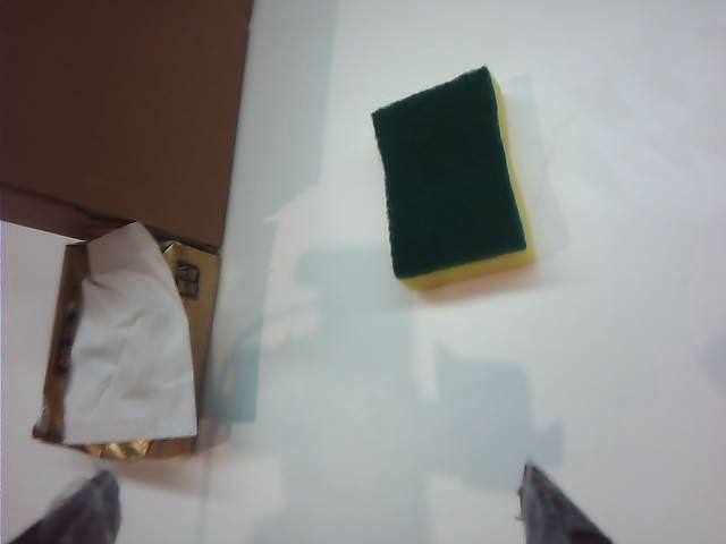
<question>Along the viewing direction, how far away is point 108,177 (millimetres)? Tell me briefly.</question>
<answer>The camera is separated from point 108,177 by 293 mm.</answer>
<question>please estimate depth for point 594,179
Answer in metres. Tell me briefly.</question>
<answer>Point 594,179 is at a depth of 0.266 m.</answer>
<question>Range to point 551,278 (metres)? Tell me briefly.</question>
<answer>Point 551,278 is at a depth of 0.266 m.</answer>
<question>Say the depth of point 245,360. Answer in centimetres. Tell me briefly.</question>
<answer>The range from the camera to point 245,360 is 34.5 cm.</answer>
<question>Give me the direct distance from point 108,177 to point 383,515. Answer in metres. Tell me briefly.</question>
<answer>The estimated distance from point 383,515 to point 108,177 is 0.243 m.</answer>
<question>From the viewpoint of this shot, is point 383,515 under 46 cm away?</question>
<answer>yep</answer>
